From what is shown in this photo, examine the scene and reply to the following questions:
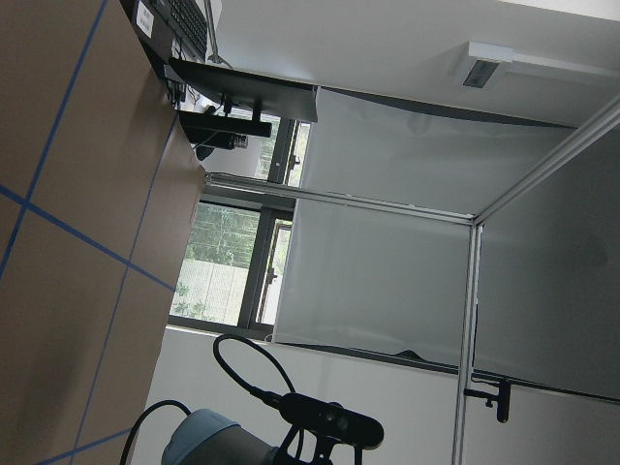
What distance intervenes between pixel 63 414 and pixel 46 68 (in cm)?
62.2

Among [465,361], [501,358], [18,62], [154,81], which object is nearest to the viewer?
[18,62]

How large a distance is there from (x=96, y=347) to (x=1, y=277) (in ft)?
1.222

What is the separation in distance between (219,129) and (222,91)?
0.448 feet

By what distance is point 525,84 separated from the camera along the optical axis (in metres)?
2.758

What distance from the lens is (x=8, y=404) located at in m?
0.673

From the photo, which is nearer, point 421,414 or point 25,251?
point 25,251

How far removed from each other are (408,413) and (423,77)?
6.629 ft

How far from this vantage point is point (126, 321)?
1065mm

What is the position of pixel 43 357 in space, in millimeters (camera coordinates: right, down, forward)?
(-443, 205, 745)

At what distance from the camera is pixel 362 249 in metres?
2.827

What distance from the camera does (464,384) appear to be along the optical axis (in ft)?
4.180

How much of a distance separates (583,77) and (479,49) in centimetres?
65.7

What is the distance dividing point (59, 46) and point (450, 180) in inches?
106.65

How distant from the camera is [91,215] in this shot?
0.821 meters

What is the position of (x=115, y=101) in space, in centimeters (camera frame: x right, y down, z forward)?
(-35.8, -24.6, 82.8)

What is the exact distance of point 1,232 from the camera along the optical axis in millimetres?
592

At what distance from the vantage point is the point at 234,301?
2.906 metres

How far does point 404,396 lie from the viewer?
8.123 feet

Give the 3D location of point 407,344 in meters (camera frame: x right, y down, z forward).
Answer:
(0.583, 0.660, 2.697)

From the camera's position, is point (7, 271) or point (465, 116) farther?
point (465, 116)

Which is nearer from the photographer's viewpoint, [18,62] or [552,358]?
[18,62]

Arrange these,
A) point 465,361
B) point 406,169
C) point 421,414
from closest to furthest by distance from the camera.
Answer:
1. point 465,361
2. point 421,414
3. point 406,169
